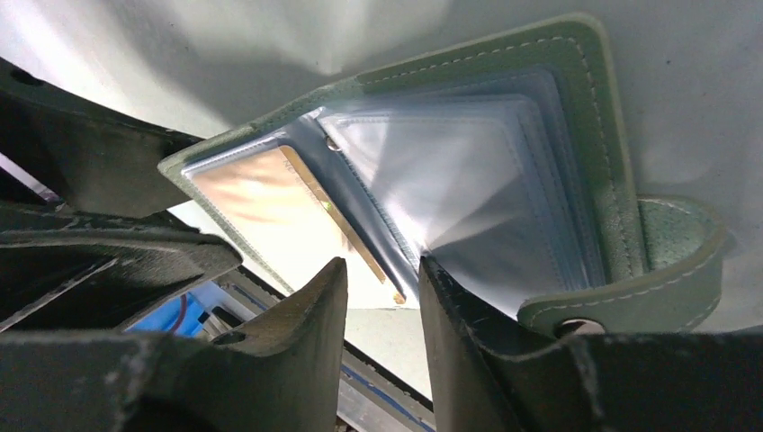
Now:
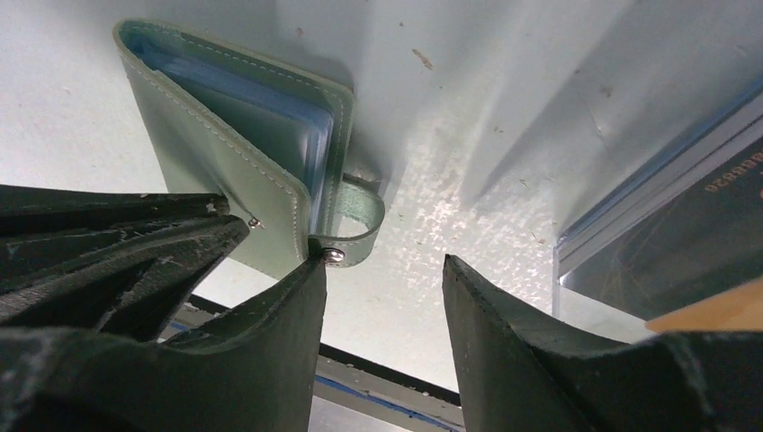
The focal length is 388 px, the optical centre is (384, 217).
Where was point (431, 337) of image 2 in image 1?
hidden
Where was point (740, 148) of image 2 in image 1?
out of view
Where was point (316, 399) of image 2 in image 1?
[374, 404]
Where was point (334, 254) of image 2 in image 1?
moved
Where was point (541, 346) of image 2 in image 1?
on the gripper
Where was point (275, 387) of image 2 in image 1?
on the gripper
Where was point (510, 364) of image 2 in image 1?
on the gripper
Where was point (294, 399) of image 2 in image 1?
on the gripper
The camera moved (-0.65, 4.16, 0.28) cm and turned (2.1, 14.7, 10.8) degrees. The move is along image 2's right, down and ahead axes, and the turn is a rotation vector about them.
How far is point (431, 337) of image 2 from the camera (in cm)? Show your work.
Match in image 1: hidden, so can't triangulate
Depth ~ 24.0 cm
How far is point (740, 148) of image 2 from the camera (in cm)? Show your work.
Match in image 1: out of view, so can't triangulate
Depth ~ 8.5 cm
